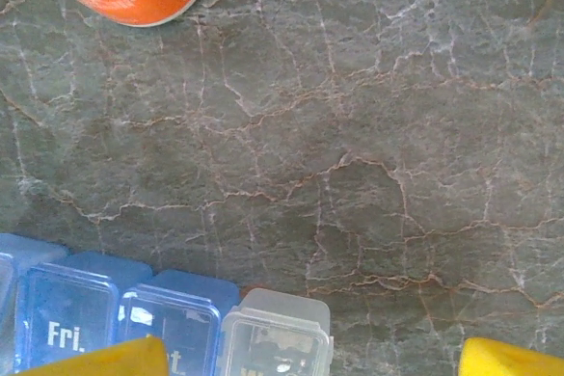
Query: Work out how far left or right the cap near (273, 364) is from the claw.
Result: 1.1 centimetres to the left
Query: Work out how far left or right the translucent blue pill box near (178, 307) is from the claw.
Result: 3.6 centimetres to the left
Query: What's the forward offset of the translucent blue pill box near (178, 307) from the fingertips along the tool axis?
Result: around 1.0 centimetres
